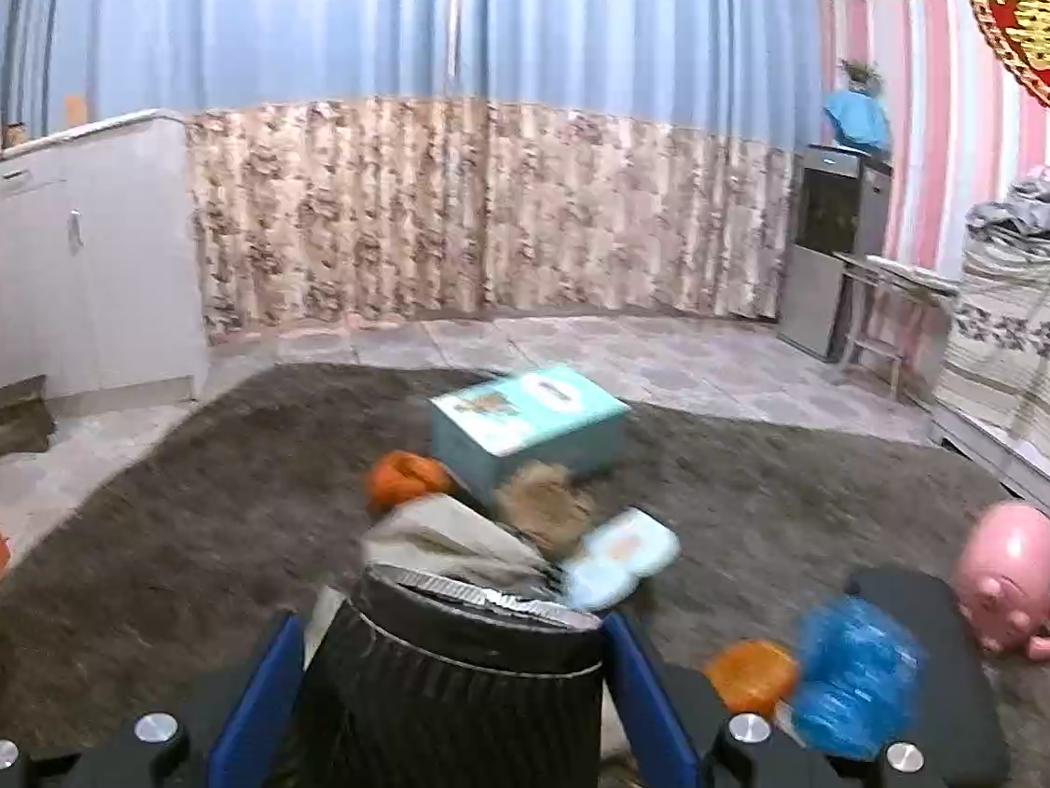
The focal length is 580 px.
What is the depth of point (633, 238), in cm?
242.3
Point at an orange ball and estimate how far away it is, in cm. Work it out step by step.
Position in the image: (406, 481)
Endpoints: (365, 490), (442, 465)
Size in pixels = sqrt((442 - 365)**2 + (490 - 465)**2) = 81 px
Real size ~ 4.9 cm
Depth = focal length * real size / size in pixels = 580 * 4.9 / 81 = 35.1 cm
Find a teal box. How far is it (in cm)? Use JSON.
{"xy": [527, 421], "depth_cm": 35.6}
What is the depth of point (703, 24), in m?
1.872
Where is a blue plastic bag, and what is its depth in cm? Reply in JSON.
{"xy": [858, 677], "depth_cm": 16.9}
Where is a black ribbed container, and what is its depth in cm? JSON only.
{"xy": [448, 747], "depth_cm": 9.3}
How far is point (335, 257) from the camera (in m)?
2.212
